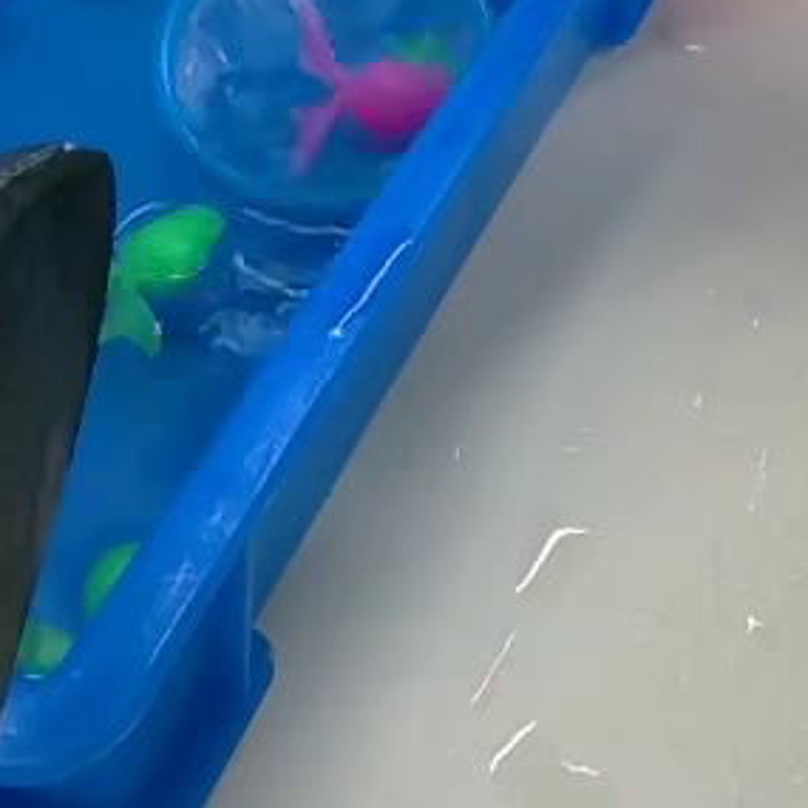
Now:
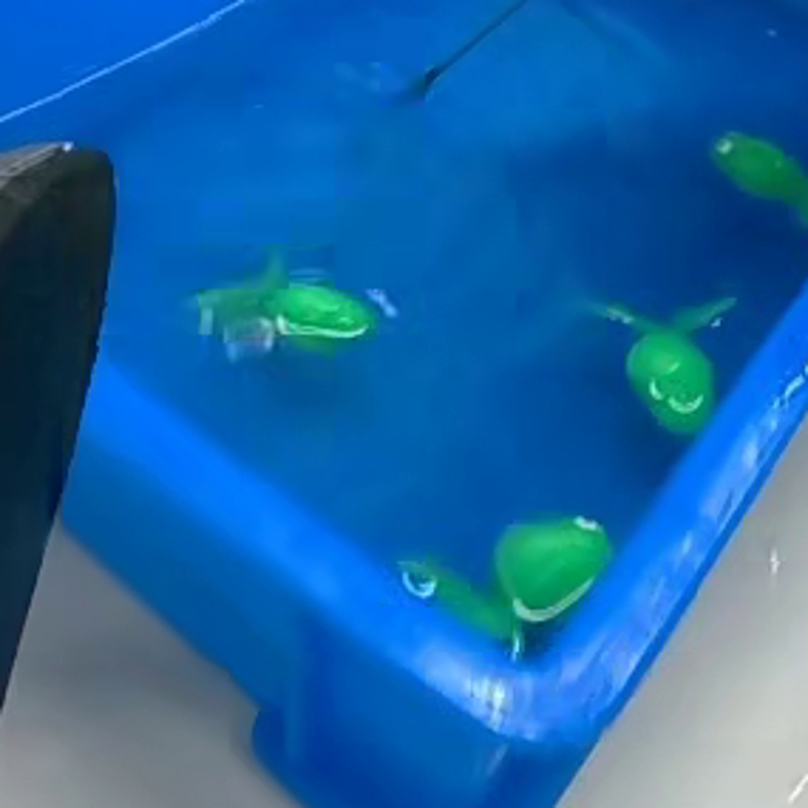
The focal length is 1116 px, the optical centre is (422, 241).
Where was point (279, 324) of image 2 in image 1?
out of view
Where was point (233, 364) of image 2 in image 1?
out of view
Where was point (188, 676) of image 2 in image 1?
out of view
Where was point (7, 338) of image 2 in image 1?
on the gripper
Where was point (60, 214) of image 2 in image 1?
on the gripper
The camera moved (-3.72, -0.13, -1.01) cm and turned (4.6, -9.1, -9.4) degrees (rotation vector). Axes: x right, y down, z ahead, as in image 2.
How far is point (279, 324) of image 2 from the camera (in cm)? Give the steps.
Match in image 1: out of view, so can't triangulate
Depth ~ 22.2 cm
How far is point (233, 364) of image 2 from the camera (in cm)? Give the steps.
Match in image 1: out of view, so can't triangulate
Depth ~ 21.5 cm
